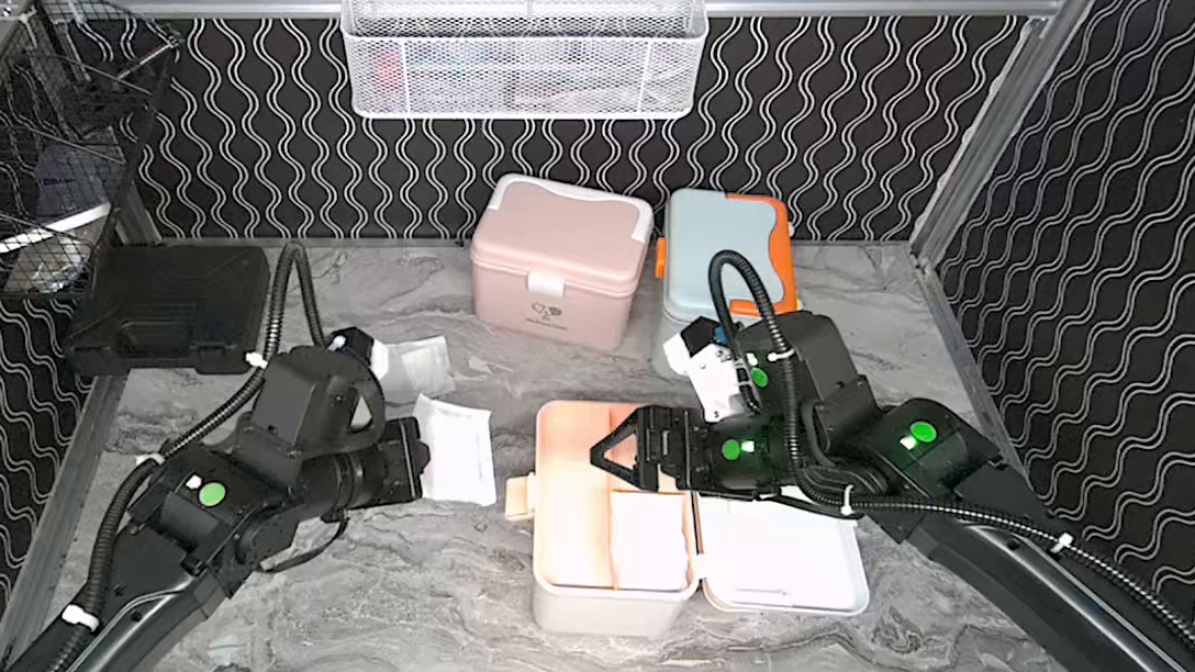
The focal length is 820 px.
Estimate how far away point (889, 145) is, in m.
1.132
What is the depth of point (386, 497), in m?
0.650
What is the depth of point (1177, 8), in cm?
81.7
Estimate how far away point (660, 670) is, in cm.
85.2
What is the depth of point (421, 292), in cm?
117.4
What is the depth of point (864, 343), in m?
1.123
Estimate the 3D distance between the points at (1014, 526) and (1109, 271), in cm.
59.4
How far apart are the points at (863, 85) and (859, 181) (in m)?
0.166
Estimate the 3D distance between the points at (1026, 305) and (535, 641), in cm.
74.5
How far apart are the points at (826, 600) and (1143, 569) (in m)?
0.337
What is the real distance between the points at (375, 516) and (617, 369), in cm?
37.0
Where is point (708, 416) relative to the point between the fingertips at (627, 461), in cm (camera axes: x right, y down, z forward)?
5.3, -4.8, -7.5
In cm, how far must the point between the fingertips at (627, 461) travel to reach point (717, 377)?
11.8
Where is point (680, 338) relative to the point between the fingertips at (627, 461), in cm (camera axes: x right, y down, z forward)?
4.0, -11.1, -3.3
